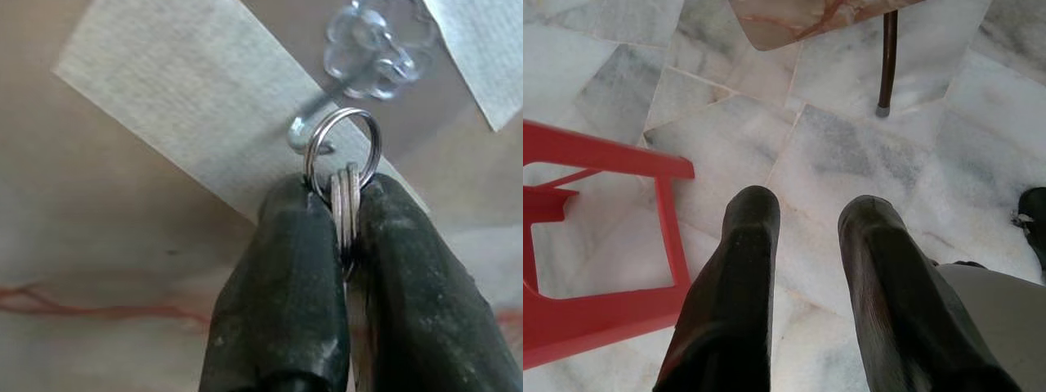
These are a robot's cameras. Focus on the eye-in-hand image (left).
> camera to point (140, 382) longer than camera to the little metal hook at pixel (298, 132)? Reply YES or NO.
YES
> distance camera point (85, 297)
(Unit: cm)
12.2cm
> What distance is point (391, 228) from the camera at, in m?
0.078m
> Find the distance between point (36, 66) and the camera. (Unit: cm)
8.5cm
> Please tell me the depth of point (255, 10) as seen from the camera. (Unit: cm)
8.6cm
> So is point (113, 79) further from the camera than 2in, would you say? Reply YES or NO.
YES
